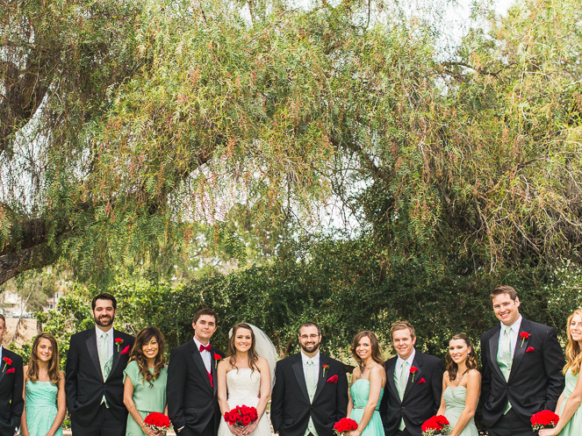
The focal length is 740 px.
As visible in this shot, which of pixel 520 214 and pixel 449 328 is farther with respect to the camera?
pixel 449 328

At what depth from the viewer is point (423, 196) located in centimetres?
658

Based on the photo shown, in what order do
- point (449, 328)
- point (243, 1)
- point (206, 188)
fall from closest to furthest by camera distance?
point (206, 188) < point (243, 1) < point (449, 328)

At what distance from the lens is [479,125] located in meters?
7.05

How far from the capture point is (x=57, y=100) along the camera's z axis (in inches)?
273

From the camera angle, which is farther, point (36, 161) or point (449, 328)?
point (449, 328)

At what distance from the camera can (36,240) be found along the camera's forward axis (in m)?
7.28

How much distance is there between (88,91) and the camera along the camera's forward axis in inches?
282

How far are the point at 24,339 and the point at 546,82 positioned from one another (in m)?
8.55

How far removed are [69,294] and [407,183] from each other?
7157mm

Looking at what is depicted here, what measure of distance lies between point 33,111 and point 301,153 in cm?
275

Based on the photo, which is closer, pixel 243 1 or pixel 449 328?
pixel 243 1

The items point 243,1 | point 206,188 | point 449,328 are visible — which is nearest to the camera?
point 206,188

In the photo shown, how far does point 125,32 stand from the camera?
280 inches

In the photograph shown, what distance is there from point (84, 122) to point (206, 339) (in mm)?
2408

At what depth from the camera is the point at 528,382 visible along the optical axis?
576 cm

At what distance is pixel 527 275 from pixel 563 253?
1.49ft

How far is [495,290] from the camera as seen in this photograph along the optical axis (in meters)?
5.94

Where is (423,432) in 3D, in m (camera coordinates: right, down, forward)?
(1.05, 1.71, 5.93)

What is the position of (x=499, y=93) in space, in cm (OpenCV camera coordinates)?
(196, -118, 735)

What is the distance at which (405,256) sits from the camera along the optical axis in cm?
784

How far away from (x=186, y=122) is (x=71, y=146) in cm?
143

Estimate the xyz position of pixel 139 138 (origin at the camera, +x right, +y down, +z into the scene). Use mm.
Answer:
(-1261, -665, 6088)
